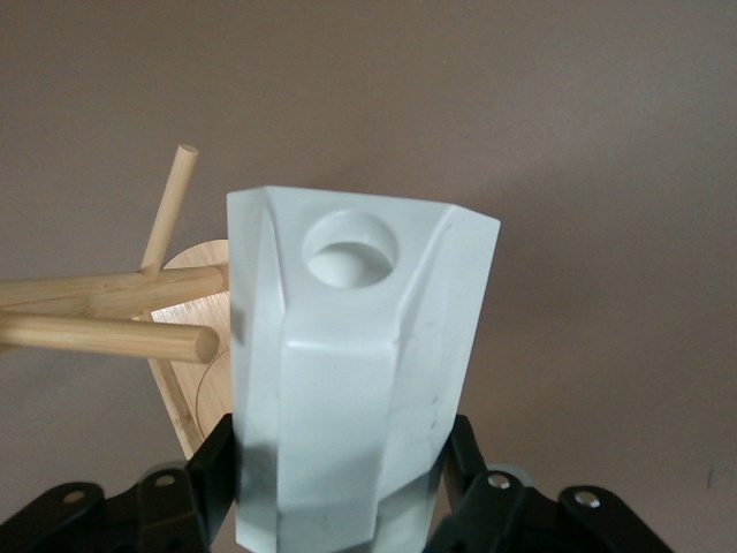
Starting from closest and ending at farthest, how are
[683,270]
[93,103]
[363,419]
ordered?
[363,419] < [93,103] < [683,270]

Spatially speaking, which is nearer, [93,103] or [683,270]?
[93,103]

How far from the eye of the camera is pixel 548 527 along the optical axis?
4.03 inches

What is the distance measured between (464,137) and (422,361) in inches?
12.74

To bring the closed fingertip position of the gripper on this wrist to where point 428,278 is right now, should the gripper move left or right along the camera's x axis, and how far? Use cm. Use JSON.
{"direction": "right", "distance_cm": 2.4}

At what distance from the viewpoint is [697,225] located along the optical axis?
16.01 inches

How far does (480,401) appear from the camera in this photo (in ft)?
1.333

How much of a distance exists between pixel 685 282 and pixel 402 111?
0.304 metres

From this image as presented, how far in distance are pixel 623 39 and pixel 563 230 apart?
0.177 m

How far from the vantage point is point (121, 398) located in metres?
0.391

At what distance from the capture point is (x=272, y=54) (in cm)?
37.9

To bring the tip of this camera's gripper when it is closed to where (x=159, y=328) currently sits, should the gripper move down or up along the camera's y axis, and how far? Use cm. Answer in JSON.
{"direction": "up", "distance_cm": 5.0}

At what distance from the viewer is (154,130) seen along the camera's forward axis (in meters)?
0.378

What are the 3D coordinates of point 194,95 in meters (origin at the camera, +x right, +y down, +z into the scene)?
(-0.152, -0.159, 0.378)

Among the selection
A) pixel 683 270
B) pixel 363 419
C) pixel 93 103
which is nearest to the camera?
pixel 363 419

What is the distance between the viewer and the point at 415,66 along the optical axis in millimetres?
386

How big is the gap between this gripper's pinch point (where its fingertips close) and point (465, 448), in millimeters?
52

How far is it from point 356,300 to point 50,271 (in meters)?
0.393

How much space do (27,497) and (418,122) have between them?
1.564 ft

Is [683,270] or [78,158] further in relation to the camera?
[683,270]

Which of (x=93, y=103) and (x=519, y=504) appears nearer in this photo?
(x=519, y=504)

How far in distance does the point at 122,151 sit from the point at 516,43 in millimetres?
354

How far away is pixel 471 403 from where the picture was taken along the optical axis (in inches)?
15.99

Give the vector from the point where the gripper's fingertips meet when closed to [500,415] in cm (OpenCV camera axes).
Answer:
(12.8, 6.0, 24.4)

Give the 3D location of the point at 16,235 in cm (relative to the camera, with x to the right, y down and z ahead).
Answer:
(-30.3, -3.9, 37.8)

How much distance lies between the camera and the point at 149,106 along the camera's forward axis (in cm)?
37.7

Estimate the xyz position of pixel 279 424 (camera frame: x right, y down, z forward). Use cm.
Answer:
(-2.1, 3.3, 10.3)
